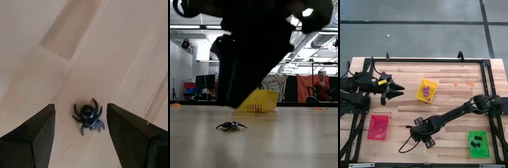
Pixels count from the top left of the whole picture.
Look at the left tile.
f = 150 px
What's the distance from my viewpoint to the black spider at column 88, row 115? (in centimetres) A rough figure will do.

14cm, roughly.

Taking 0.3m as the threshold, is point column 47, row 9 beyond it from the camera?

no

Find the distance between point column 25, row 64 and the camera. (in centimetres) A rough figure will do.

About 13cm.

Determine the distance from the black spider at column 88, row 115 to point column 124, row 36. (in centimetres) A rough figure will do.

That's roughly 8cm.

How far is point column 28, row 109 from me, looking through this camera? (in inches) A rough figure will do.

I'd estimate 5in.

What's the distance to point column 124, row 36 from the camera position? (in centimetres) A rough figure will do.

Estimated at 14cm.

